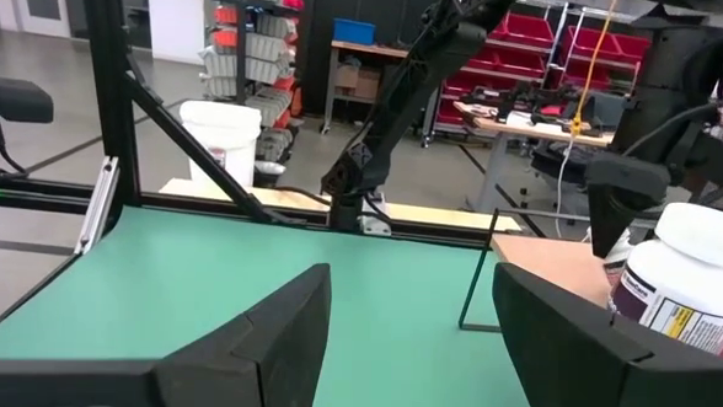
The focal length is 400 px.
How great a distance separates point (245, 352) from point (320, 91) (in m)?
4.489

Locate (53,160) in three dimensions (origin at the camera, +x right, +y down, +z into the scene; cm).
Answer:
(-202.1, -28.2, 265.7)

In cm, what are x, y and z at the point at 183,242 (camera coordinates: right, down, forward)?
(-26.7, 6.0, 60.6)

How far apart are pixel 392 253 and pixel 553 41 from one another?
434.3 centimetres

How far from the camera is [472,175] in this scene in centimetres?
379.9

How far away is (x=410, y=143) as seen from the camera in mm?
4468

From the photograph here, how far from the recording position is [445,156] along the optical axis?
4.220m

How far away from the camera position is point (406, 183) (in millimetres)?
3374

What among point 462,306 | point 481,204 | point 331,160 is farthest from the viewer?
point 331,160

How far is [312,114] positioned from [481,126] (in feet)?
8.298

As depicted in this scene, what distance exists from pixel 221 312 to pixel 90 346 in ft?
0.440

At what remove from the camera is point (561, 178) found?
9.578 ft

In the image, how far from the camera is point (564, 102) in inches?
104.09

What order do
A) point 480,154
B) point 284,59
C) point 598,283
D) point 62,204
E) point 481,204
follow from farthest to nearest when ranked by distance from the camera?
point 480,154 → point 481,204 → point 284,59 → point 62,204 → point 598,283

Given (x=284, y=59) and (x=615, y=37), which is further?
(x=615, y=37)

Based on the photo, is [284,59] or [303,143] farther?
[303,143]

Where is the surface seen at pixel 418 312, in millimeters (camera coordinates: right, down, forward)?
(79, 150, 540)

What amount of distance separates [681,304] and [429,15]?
401 millimetres

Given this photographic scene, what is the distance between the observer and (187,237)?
62.0 centimetres

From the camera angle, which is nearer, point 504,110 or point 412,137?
point 504,110

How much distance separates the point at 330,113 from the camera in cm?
443.7

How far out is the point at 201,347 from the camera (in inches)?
2.46

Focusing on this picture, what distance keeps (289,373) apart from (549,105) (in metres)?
2.857
